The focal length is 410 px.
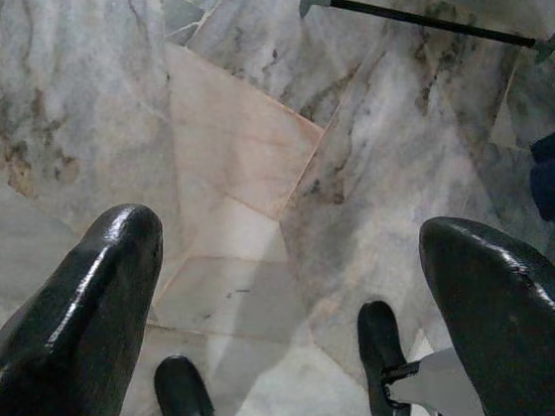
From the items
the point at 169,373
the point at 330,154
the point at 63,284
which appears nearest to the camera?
the point at 63,284

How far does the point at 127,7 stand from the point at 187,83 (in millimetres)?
182

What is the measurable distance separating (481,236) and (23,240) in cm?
66.1

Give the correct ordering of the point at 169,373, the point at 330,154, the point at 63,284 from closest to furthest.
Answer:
the point at 63,284
the point at 169,373
the point at 330,154

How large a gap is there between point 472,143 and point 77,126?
72.6 centimetres

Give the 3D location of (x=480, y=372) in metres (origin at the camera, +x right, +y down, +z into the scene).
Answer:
(0.041, 0.033, 0.083)

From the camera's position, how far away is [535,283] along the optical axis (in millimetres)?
68

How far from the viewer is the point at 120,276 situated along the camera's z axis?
0.073m

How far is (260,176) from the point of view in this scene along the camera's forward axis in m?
0.691

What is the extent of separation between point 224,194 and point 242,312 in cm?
19.3

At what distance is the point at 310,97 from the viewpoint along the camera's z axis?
74.7cm

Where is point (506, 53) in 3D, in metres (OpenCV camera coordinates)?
(0.498, -0.337, 0.888)

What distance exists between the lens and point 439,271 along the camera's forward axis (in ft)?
0.309

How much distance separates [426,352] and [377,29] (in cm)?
62.1

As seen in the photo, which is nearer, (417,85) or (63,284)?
(63,284)

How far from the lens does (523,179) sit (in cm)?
81.7

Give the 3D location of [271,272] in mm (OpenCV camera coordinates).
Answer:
(-10, 105, 659)

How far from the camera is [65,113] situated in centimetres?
64.6

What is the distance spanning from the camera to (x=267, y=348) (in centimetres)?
63.2

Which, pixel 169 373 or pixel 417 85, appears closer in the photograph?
pixel 169 373

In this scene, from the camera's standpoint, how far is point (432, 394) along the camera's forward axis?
1.695ft

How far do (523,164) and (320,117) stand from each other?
433mm

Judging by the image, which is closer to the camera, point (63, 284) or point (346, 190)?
point (63, 284)
